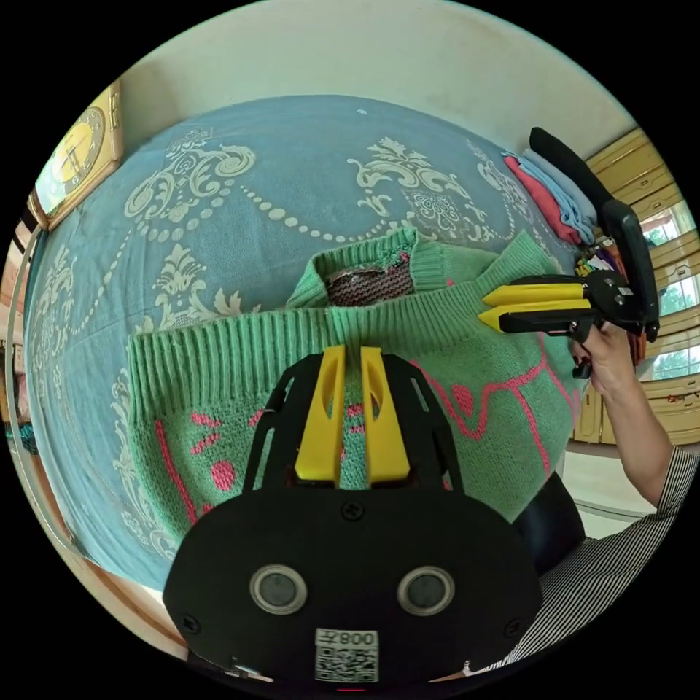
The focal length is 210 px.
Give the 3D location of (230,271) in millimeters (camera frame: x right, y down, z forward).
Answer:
(-143, -99, 206)

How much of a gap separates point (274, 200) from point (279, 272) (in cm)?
12.2

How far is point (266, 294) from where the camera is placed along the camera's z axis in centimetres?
21.4

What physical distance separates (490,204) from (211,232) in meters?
0.574

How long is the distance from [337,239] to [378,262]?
7.0cm

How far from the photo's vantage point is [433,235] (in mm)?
278

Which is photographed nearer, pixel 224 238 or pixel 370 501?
pixel 370 501

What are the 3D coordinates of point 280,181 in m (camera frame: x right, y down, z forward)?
(-0.107, -0.259, 0.229)

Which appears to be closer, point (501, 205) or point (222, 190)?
point (222, 190)

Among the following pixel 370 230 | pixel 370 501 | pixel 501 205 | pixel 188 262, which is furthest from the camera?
pixel 501 205

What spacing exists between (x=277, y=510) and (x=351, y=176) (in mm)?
395

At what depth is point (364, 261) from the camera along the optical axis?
0.705 feet

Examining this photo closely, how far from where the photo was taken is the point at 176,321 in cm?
18.5

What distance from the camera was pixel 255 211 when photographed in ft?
0.715

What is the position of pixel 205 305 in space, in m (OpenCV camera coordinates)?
(-0.169, -0.058, 0.196)

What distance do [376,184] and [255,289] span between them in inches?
10.30

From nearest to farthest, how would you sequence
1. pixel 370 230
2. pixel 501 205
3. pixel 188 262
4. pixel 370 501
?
pixel 370 501 → pixel 188 262 → pixel 370 230 → pixel 501 205

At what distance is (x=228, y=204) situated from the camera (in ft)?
0.687

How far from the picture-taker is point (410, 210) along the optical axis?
10.81 inches

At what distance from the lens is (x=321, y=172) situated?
24.6cm

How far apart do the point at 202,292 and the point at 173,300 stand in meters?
0.043

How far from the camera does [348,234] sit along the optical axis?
244mm

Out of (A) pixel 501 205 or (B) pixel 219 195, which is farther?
(A) pixel 501 205
